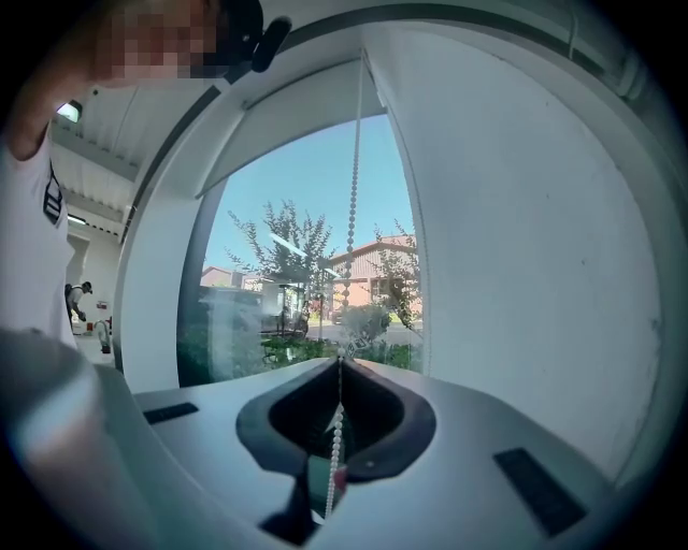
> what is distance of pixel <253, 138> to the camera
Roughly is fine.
Roughly 42 centimeters from the viewpoint.
